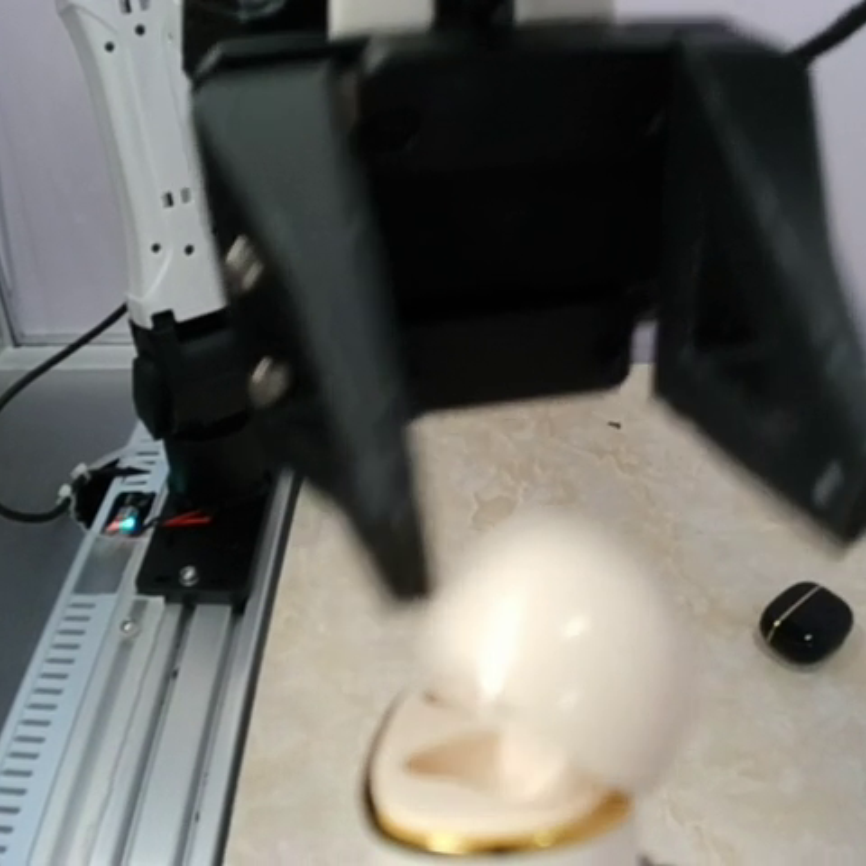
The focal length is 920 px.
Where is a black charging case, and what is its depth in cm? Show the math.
Position in the image: (807, 623)
Opposite edges: (777, 595), (835, 652)
Span in pixels = √((835 − 777)² + (652 − 595)²) = 81 px
Real span ≈ 4.6 cm
Depth = focal length × real span / span in pixels = 920 × 4.6 / 81 = 52.2 cm
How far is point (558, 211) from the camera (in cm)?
15.4
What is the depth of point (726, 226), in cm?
13.0
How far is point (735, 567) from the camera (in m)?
0.562
